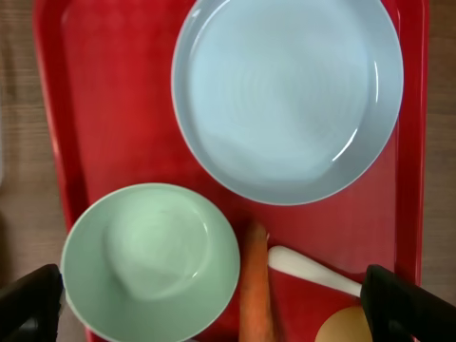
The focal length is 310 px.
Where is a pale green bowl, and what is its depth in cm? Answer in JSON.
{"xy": [150, 264], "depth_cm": 25.5}
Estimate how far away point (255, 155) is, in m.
0.255
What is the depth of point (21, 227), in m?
0.238
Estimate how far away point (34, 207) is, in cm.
23.8
